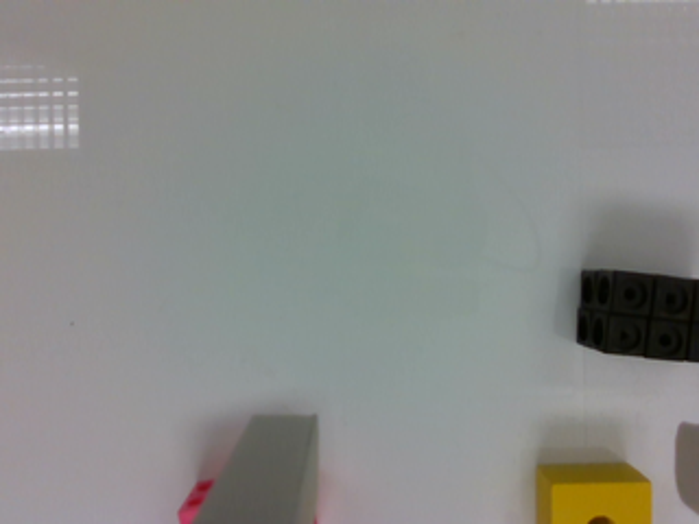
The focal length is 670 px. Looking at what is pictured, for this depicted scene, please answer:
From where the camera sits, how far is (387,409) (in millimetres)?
355

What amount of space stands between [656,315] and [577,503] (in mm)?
99

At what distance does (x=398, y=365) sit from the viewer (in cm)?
35.4

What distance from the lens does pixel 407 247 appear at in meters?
0.35

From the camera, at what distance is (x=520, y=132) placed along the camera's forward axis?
35.2cm

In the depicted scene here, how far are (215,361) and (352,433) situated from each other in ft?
0.27

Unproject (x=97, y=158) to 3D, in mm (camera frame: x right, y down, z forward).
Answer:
(-132, -53, 351)

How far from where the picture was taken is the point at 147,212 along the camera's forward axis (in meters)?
0.35

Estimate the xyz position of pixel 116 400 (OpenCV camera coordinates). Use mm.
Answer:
(-123, 73, 354)

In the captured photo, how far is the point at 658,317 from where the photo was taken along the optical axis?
0.32 m

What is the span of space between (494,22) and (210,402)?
0.814ft

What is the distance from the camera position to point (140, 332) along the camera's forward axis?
353 mm

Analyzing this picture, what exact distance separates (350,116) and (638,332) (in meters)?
0.18

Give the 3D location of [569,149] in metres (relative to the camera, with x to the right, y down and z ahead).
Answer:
(0.114, -0.058, 0.352)

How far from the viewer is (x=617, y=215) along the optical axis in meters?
0.35

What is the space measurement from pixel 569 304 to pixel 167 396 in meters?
0.22

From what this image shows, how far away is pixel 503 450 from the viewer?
13.99 inches

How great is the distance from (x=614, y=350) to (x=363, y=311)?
0.407ft
